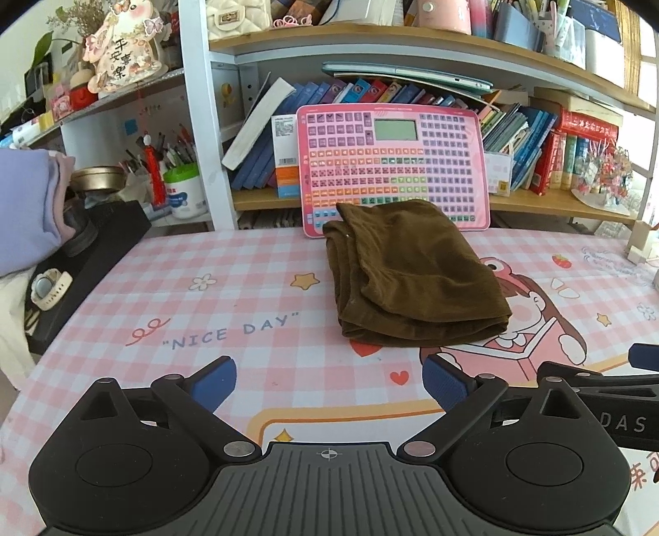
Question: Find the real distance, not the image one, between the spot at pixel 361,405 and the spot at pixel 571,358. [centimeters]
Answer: 22.8cm

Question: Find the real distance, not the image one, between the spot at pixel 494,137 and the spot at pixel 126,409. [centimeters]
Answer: 62.8cm

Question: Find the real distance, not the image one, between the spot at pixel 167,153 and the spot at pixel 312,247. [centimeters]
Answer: 44.1cm

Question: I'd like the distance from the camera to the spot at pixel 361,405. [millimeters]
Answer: 234mm

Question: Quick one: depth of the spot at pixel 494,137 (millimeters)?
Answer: 472mm

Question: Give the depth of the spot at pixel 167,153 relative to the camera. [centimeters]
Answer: 58.1cm

